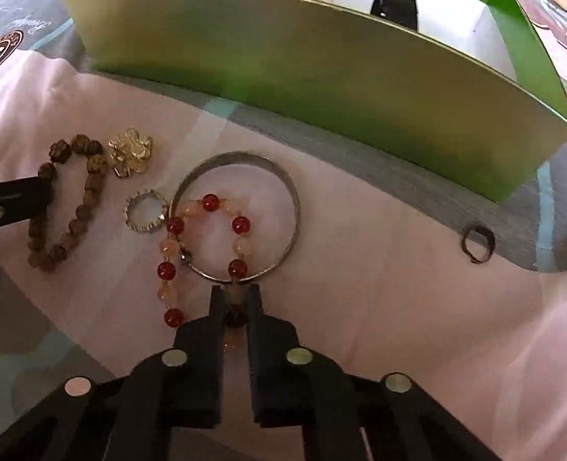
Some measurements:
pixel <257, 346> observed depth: 0.086 m
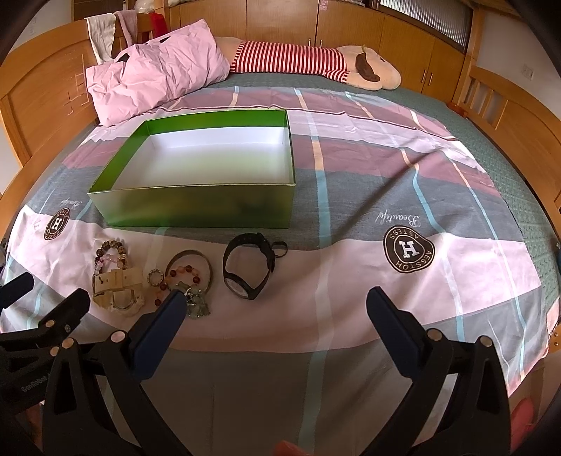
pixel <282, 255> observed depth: 0.245 m
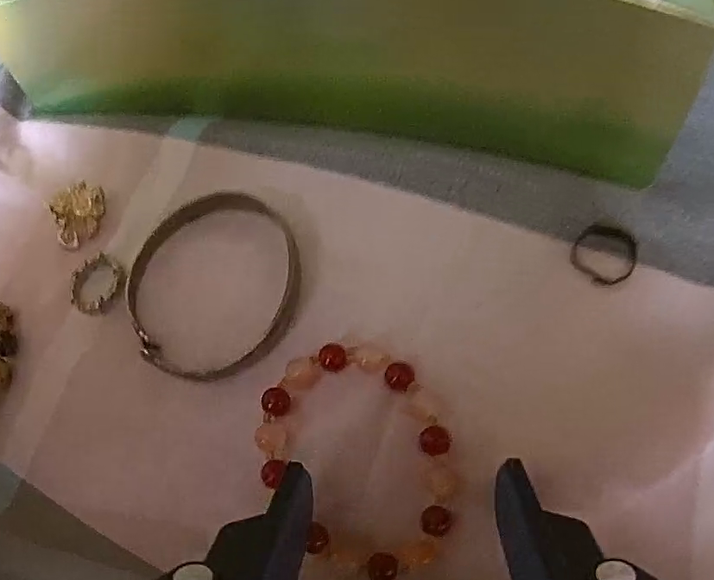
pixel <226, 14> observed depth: 0.147 m
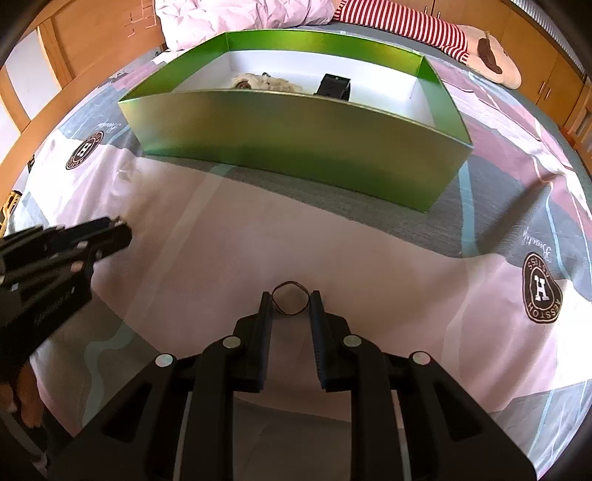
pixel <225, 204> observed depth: 0.159 m
